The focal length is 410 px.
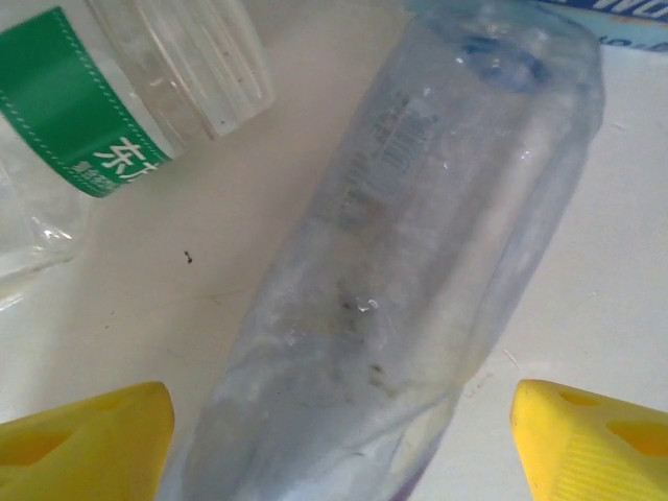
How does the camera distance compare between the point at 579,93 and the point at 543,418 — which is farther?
the point at 579,93

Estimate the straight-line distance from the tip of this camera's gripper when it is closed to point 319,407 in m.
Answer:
0.025

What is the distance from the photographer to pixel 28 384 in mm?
123

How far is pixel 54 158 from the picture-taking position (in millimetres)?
76

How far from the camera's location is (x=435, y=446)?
13.6cm

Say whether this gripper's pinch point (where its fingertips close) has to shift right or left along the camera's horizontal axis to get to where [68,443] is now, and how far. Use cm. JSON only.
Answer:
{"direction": "left", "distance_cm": 4.5}

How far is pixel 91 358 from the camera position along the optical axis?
0.124 meters

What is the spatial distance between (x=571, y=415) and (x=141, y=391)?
83 mm

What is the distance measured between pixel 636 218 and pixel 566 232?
0.024 meters

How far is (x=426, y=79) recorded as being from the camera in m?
0.118

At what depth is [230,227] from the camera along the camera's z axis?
0.397ft

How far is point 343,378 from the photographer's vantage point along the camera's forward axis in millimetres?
116

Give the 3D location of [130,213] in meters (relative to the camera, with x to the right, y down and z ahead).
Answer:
(-0.059, -0.011, 0.118)

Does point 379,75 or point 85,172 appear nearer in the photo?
point 85,172

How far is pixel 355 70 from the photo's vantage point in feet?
0.384

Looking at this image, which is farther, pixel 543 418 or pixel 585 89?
pixel 585 89

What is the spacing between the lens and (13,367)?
122mm

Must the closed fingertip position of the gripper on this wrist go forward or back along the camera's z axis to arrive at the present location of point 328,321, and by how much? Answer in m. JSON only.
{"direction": "forward", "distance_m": 0.026}

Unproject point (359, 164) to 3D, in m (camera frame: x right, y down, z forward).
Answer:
(0.007, -0.025, 0.119)

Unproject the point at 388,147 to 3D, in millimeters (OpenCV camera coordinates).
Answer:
(16, -29, 118)

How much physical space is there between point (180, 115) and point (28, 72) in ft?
0.083

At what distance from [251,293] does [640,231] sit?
125mm

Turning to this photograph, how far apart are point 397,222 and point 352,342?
0.037 metres

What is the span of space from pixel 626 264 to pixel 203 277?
0.135m

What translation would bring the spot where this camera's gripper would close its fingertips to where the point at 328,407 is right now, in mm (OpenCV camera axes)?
(-3, 10, 22)
